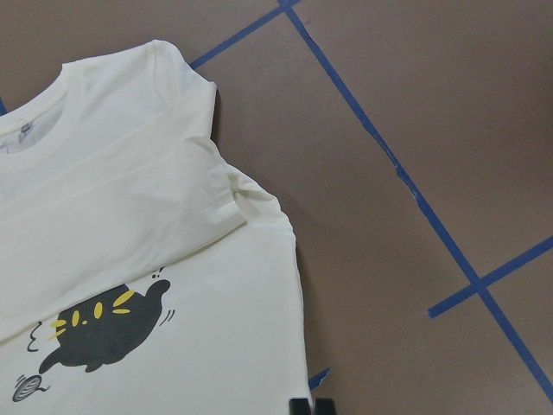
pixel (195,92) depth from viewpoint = 49.8 centimetres
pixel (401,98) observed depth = 45.6 centimetres
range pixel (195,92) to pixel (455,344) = 40.9 centimetres
